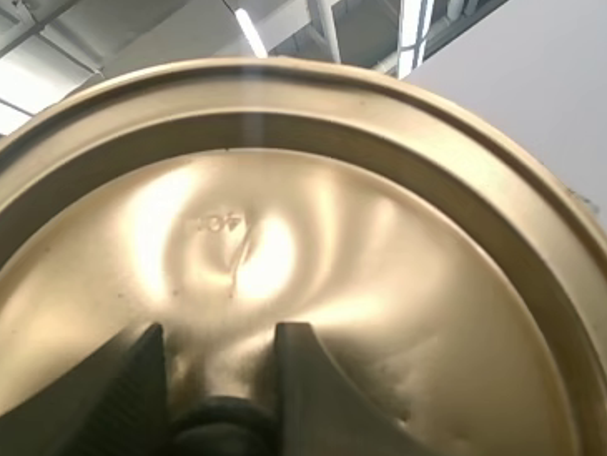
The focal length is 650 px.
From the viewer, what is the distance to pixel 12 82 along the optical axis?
192.7 centimetres

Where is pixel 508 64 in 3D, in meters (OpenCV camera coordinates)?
(0.133, -0.107, 0.419)

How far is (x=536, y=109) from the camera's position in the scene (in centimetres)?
41.3

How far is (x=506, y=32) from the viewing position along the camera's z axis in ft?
1.382

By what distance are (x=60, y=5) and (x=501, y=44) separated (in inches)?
65.16

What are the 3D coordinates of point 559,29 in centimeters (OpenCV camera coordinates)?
(16.6, -12.9, 41.4)

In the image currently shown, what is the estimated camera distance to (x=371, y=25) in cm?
346.2

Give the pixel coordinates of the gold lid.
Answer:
(296, 223)

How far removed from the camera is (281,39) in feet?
9.543

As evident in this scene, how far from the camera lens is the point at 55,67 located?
196.7cm

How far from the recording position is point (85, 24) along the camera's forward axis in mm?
1892

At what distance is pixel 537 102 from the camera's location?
0.413 m
